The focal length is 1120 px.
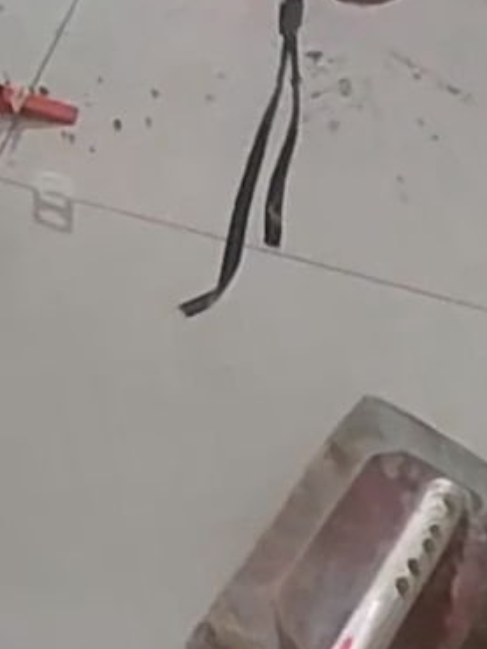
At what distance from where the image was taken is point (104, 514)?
2.456 feet

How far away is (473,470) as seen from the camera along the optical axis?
768 mm

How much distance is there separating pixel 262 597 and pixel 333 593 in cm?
4.5

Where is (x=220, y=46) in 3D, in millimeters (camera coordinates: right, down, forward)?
(-21, -258, 1024)

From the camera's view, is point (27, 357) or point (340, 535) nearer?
point (340, 535)

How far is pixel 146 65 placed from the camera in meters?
1.004

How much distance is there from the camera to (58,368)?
81.0 centimetres

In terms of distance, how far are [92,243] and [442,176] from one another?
1.003 ft

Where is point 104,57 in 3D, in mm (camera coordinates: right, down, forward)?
(-127, -245, 1004)

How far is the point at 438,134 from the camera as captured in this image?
3.276ft

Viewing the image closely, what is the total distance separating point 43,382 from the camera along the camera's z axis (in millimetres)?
804

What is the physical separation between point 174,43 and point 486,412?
1.408ft

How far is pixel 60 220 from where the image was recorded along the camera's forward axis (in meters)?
0.904

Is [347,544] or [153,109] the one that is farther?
[153,109]

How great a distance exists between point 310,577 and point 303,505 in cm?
5.7

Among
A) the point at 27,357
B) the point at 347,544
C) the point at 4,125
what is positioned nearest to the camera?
the point at 347,544

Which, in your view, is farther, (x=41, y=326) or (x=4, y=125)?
(x=4, y=125)

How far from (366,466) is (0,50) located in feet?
1.706

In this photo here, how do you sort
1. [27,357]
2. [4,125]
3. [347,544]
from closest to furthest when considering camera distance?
1. [347,544]
2. [27,357]
3. [4,125]

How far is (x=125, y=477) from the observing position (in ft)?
2.457

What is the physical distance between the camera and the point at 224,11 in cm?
104.2

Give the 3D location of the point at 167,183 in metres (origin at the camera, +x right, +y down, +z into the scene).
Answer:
(-0.063, -0.118, 0.930)

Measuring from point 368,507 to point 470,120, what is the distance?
0.435m
